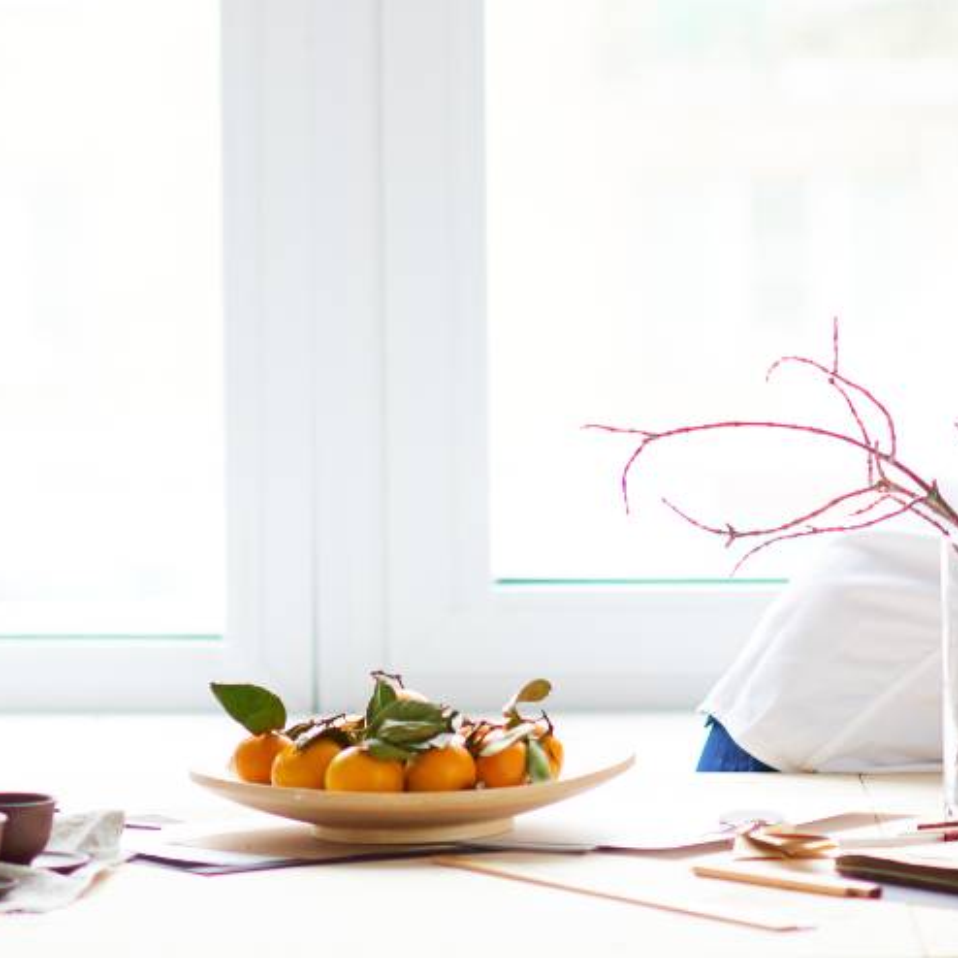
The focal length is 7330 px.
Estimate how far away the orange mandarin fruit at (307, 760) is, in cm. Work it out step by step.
Opposite edges: (278, 750), (342, 750)
Physical size across the line of sight: about 5.3 cm
Apparent size = 342 - 278 = 64 px
Distance from the camera = focal length * physical size / apparent size = 7330 * 5.3 / 64 = 607.0 cm
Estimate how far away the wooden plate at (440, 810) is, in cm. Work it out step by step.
Opposite edges: (192, 783), (630, 769)
Physical size across the line of sight: about 35.9 cm
Apparent size = sqrt((630 - 192)^2 + (783 - 769)^2) = 438 px
Distance from the camera = focal length * physical size / apparent size = 7330 * 35.9 / 438 = 600.8 cm
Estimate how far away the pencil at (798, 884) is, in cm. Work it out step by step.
Opposite edges: (695, 865), (882, 895)
Physical size across the line of sight: about 15.2 cm
Apparent size = sqrt((882 - 695)^2 + (895 - 865)^2) = 189 px
Distance from the camera = focal length * physical size / apparent size = 7330 * 15.2 / 189 = 589.5 cm
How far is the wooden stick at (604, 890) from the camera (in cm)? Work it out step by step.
Opposite edges: (445, 860), (811, 930)
Physical size across the line of sight: about 29.9 cm
Apparent size = sqrt((811 - 445)^2 + (930 - 860)^2) = 373 px
Distance from the camera = focal length * physical size / apparent size = 7330 * 29.9 / 373 = 587.6 cm
